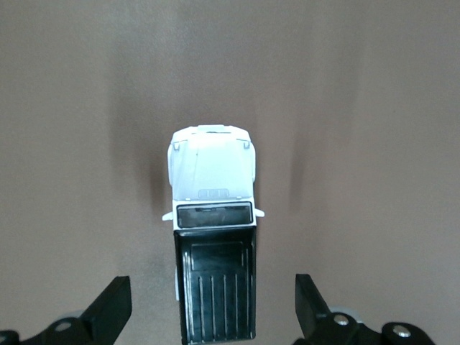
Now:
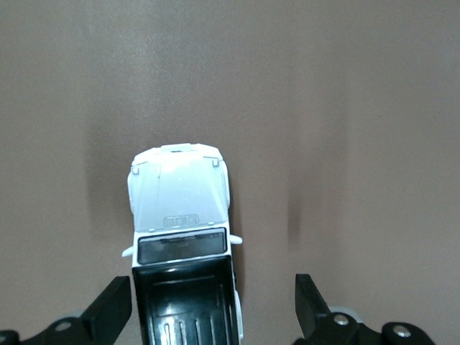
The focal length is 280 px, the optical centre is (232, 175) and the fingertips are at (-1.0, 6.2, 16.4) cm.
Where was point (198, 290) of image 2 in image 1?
[227, 252]
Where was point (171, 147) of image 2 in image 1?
[207, 127]
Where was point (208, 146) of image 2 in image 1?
[240, 129]
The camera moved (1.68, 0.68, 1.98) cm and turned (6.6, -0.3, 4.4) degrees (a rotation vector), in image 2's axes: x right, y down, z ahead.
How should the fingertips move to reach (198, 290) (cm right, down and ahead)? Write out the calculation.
Same point in image 1: (227, 252)
Lens distortion: small
With the camera's turn undone = (227, 252) rotated by (-6.6, 0.3, -4.4) degrees = (236, 288)
Disparity in x = 236 - 198 = 38 px
Pixels from centre = 236 - 232 = 4 px
Depth = (focal length * move right - pixels from centre * move ahead) / disparity = (280 * 1.68 - 4 * 1.98) / 38 = (470.4 - 7.92) / 38 = 462.48 / 38 = 12.2 cm
Right of the camera = (x - centre x) * depth / focal length = (198 - 232) * 12.2 / 280 = -1.5 cm
Down from the camera = (y - centre y) * depth / focal length = (290 - 175) * 12.2 / 280 = 5.0 cm
Offset = (right, down, depth) - fingertips = (-1.5, 5.0, 12.2) - (-1.0, 6.2, 16.4) = (-0.5, -1.2, -4.2) cm
Between the fingers? maybe
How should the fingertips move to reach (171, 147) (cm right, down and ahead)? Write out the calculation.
Same point in image 1: (207, 127)
Lens distortion: small
With the camera's turn undone = (207, 127) rotated by (-6.6, 0.3, -4.4) degrees = (206, 162)
Disparity in x = 206 - 171 = 35 px
Pixels from centre = 206 - 232 = -26 px
Depth = (focal length * move right - pixels from centre * move ahead) / disparity = (280 * 1.68 - (-26) * 1.98) / 35 = (470.4 - (-51.48)) / 35 = 521.88 / 35 = 14.9 cm
Right of the camera = (x - centre x) * depth / focal length = (171 - 232) * 14.9 / 280 = -3.2 cm
Down from the camera = (y - centre y) * depth / focal length = (147 - 175) * 14.9 / 280 = -1.5 cm
Offset = (right, down, depth) - fingertips = (-3.2, -1.5, 14.9) - (-1.0, 6.2, 16.4) = (-2.2, -7.7, -1.5) cm
Between the fingers? no
